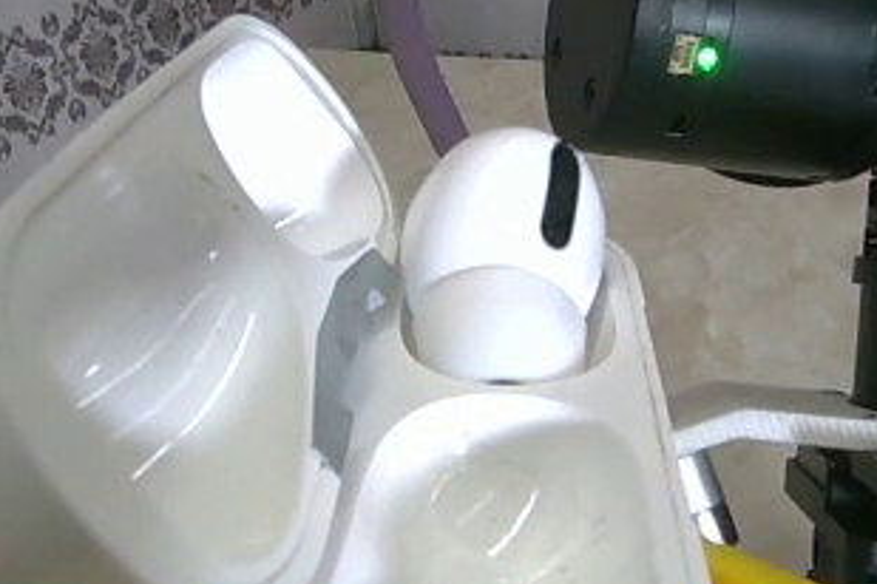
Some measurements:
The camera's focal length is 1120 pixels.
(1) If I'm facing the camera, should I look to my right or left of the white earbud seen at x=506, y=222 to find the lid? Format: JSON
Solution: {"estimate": "right"}
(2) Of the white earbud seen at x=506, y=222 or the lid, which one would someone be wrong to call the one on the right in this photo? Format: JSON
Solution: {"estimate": "the lid"}
